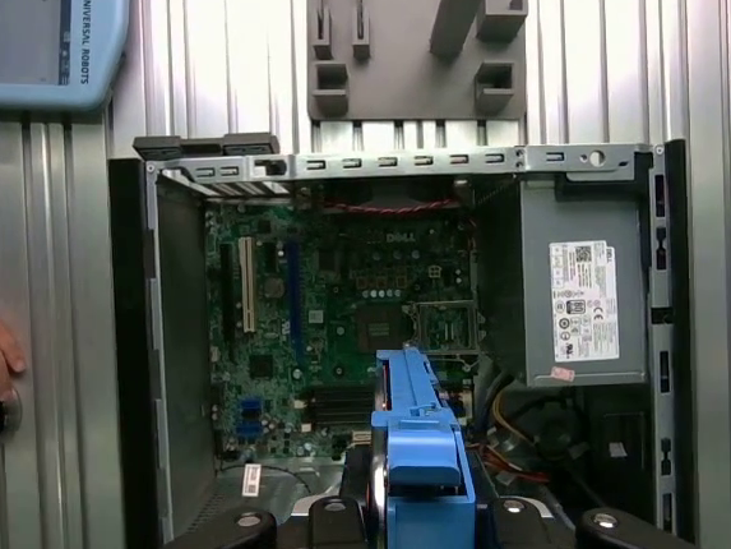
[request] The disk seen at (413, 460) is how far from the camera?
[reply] The distance between the lens and the disk seen at (413, 460) is 12.1 centimeters.
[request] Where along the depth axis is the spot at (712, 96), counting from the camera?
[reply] The distance from the camera to the spot at (712, 96) is 47.5 centimeters.
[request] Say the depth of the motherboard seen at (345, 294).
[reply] The motherboard seen at (345, 294) appears at a camera distance of 46.5 centimeters.
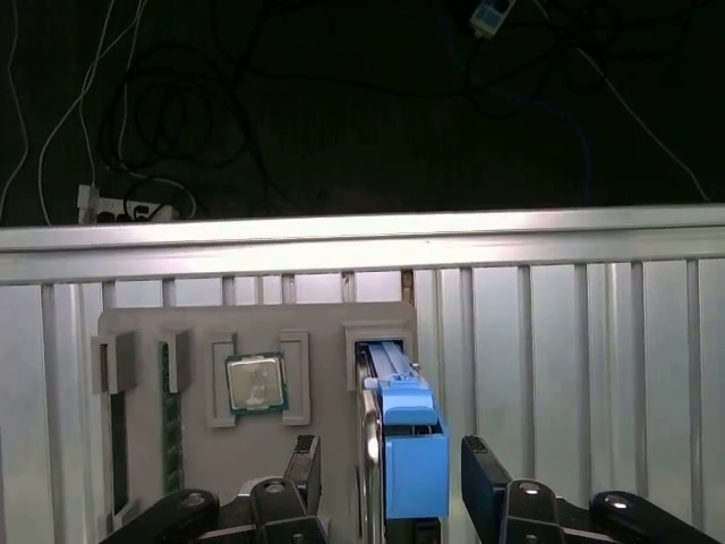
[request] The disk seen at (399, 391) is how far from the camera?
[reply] The distance between the lens and the disk seen at (399, 391) is 14.8 centimeters.
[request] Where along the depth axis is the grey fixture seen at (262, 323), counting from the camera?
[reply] The distance from the camera to the grey fixture seen at (262, 323) is 29.0 centimeters.
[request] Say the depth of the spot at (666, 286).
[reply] The spot at (666, 286) appears at a camera distance of 30.8 centimeters.
